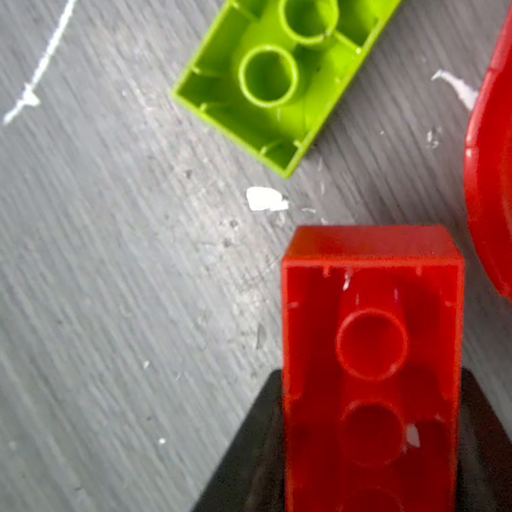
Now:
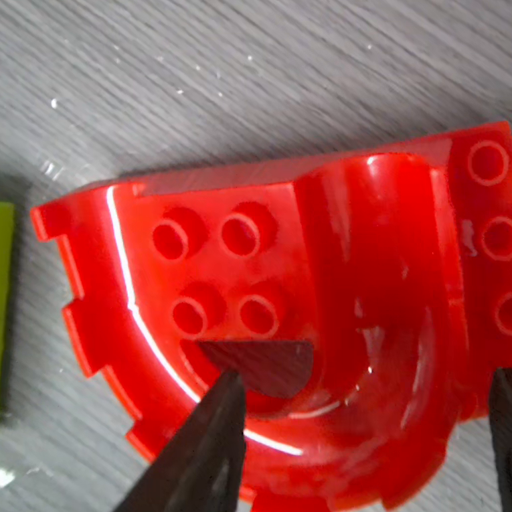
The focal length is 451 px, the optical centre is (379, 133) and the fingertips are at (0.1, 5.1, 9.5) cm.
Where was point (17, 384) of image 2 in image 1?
[334, 125]
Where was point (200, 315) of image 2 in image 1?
out of view
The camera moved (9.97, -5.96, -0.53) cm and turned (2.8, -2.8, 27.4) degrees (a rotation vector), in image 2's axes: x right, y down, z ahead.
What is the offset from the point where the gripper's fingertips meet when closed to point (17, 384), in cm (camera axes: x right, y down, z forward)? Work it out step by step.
Same point in image 1: (334, 125)
Lens distortion: small
Corrected for the turn = (334, 125) rotated by (-2.8, 2.8, -27.4) degrees = (362, 163)
Parallax in x = 362 - 17 = 345 px
Pixels from centre = 362 - 379 = -17 px
Depth = (focal length * move right - pixels from centre * move ahead) / parallax = (451 * 9.97 - (-17) * (-0.53)) / 345 = (4496.47 - 9.01) / 345 = 4487.46 / 345 = 13.0 cm
Right of the camera: about -10.5 cm
Down from the camera: about 6.8 cm
Offset = (right, down, depth) - fingertips = (-10.5, 6.8, 13.0) - (0.1, 5.1, 9.5) = (-10.6, 1.7, 3.5) cm
Between the fingers? no
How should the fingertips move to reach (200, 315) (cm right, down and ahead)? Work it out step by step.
Same point in image 1: out of view, so can't triangulate
Estimated depth: about 9.4 cm
Right of the camera: about -3.7 cm
Down from the camera: about 3.5 cm
Offset = (right, down, depth) - fingertips = (-3.7, 3.5, 9.4) - (0.1, 5.1, 9.5) = (-3.8, -1.6, -0.1) cm
Between the fingers? maybe
